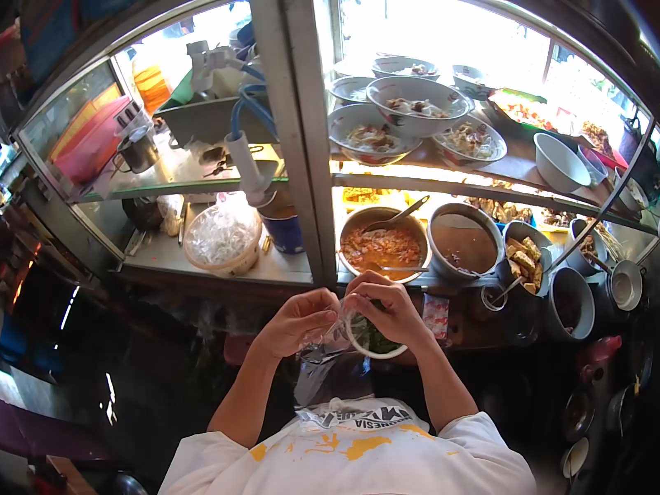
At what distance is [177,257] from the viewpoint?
0.73m

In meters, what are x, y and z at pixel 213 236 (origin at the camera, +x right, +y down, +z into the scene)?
(-0.314, -0.029, 0.636)

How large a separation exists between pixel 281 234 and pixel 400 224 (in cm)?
32.3

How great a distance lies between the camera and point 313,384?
294mm

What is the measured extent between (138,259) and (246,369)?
2.332ft

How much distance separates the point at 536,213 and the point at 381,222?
0.69 meters

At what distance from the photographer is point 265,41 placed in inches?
7.39

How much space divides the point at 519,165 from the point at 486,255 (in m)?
0.28

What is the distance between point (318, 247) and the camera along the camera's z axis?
521 millimetres

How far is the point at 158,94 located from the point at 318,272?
28.22 inches

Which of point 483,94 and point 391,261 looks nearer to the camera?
point 483,94

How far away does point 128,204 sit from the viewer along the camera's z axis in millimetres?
691

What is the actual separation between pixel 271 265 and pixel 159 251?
0.43 metres

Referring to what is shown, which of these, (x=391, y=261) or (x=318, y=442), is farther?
(x=391, y=261)

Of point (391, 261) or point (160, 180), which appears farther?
point (160, 180)

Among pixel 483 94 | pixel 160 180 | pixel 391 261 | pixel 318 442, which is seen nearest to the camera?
pixel 318 442

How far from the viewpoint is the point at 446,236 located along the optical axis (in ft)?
2.09

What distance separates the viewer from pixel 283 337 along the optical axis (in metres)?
0.33

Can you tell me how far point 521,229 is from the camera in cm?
64.7

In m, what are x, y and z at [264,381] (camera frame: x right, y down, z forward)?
(-0.097, 0.204, 0.338)

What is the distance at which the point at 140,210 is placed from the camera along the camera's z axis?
0.70m

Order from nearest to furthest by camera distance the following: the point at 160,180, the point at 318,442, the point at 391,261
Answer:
the point at 318,442 < the point at 391,261 < the point at 160,180

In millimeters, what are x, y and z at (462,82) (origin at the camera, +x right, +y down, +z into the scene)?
(309, -369, 430)
